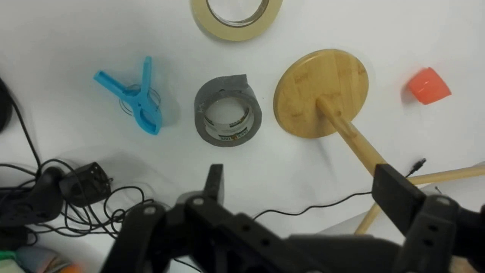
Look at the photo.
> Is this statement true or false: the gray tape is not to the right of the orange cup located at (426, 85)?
True
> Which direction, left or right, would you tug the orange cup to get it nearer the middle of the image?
Left
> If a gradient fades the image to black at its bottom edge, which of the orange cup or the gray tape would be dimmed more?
The gray tape
